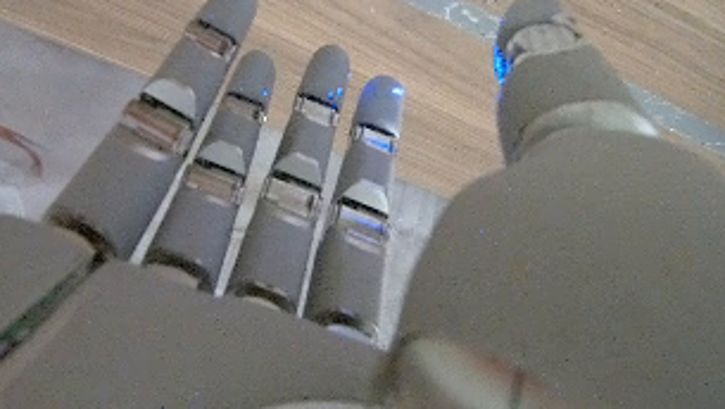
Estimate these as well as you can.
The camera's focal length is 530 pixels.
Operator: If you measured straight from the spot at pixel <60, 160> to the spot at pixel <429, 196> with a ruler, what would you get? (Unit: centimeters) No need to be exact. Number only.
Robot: 35
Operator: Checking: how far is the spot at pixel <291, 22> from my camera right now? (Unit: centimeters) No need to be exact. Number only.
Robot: 30
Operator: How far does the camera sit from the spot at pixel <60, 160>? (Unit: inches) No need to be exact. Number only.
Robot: 16
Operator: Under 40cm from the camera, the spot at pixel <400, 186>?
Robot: Nope.
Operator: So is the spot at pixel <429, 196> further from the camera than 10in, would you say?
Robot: Yep.
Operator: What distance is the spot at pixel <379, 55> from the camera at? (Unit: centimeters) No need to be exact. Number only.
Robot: 31
